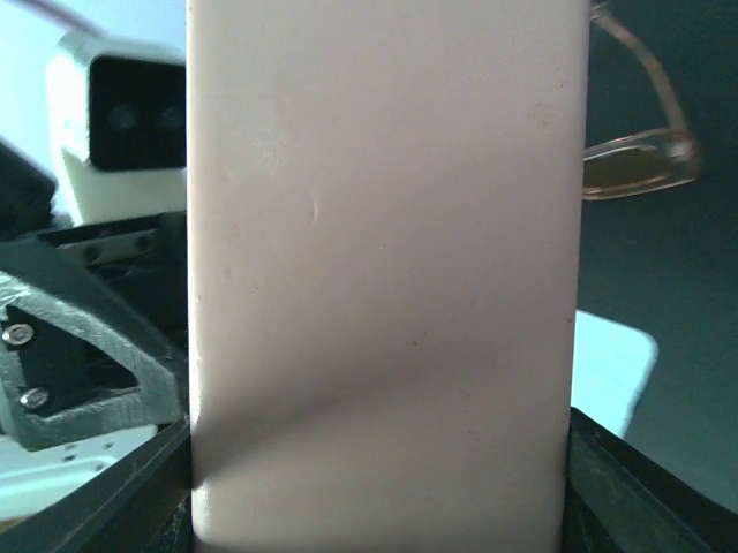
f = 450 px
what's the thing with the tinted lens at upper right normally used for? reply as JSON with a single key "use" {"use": "shielding the eyes from bright light"}
From the camera, how far is point (346,515)? Measure in centimetres. Just the number. 7.9
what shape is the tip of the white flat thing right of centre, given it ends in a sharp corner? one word Rounded
What's the range from the camera to point (360,317)? Measure in centimetres. Just the number. 7.7
distance from camera to the amber-brown sunglasses at pixel (632,167)? Measure in centimetres. Just the number. 24.7
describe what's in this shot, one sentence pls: A big smooth pale pinkish-beige object fills the middle of the view, with black and grey robot hardware on the left and tinted glasses and a white flat item on a dark surface to the right.
Tell me the distance from the camera to point (700,256). Measure in centimetres. Just the number. 22.8
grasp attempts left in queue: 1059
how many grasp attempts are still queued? There are 1059 grasp attempts left in the queue.
